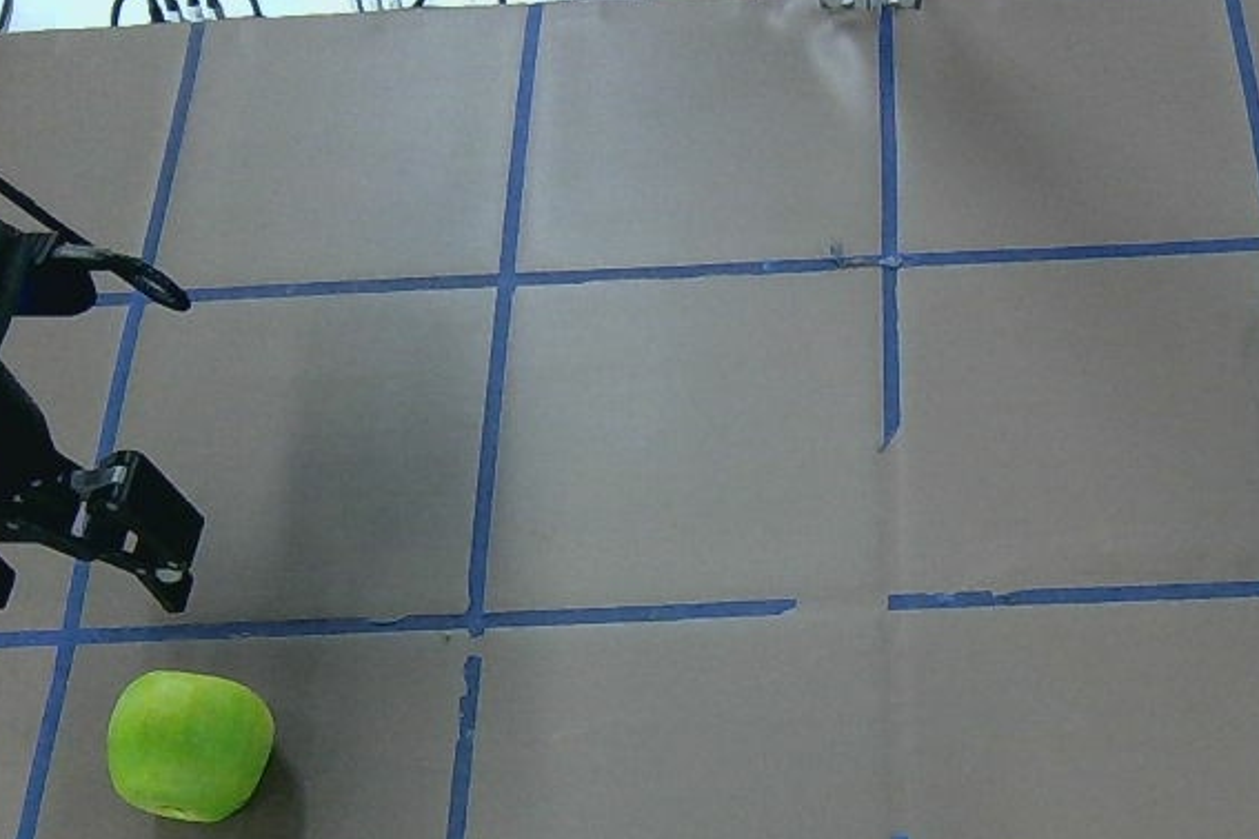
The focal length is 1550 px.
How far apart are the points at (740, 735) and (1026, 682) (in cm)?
16.1
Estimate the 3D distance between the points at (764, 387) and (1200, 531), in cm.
27.6
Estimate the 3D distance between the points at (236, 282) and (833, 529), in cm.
43.1
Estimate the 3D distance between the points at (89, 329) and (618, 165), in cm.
35.4
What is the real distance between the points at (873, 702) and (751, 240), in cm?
32.8
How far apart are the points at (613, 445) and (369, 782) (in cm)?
24.5
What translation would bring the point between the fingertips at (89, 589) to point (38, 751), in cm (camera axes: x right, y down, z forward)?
-8.3, 8.8, 10.9
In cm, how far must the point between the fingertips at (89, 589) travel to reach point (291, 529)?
17.7
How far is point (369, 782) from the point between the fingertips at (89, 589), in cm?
17.8
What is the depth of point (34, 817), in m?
0.863
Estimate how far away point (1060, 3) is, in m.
1.057
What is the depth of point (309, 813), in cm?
85.3
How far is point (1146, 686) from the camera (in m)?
0.856
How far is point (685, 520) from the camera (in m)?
0.912
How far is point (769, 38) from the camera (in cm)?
106.3
